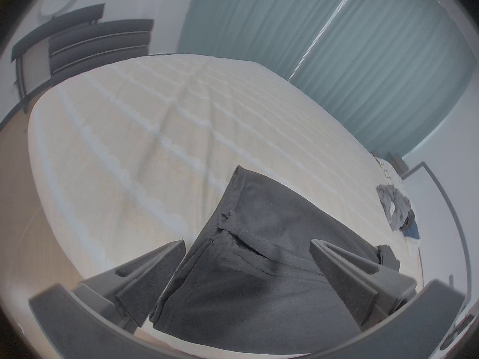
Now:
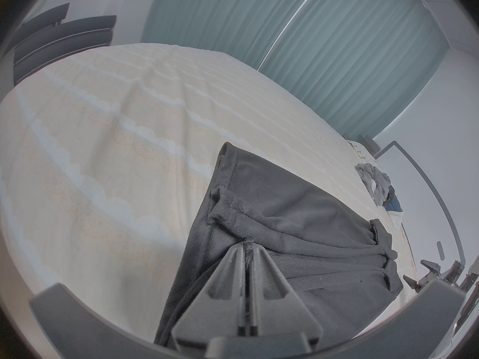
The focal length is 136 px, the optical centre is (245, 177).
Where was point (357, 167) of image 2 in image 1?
[378, 188]
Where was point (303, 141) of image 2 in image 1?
[320, 160]
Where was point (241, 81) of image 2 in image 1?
[267, 97]
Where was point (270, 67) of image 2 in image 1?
[301, 78]
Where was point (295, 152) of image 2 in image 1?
[308, 172]
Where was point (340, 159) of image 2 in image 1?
[360, 179]
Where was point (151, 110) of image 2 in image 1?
[184, 130]
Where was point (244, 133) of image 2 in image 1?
[259, 153]
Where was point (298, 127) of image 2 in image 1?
[318, 145]
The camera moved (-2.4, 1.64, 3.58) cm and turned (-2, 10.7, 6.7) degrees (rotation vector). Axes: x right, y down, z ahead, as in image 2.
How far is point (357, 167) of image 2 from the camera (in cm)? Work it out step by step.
In image 1: (378, 188)
Lens distortion: too large to triangulate
Depth by eye: about 58.2 cm
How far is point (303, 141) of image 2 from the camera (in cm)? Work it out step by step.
In image 1: (320, 160)
Lens distortion: too large to triangulate
Depth by eye: about 34.6 cm
